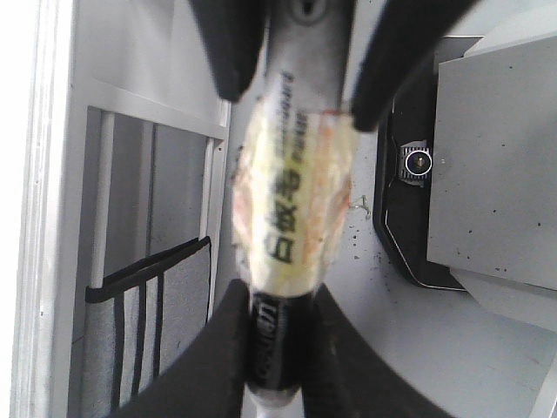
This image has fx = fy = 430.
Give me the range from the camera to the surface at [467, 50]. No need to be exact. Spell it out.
eighty-four centimetres
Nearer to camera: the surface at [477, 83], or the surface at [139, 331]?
the surface at [139, 331]
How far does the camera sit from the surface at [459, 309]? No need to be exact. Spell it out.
one hundred one centimetres
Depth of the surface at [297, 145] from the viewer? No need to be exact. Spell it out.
eight centimetres
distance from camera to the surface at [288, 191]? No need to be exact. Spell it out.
eight centimetres
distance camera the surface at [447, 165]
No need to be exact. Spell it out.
seventy-five centimetres
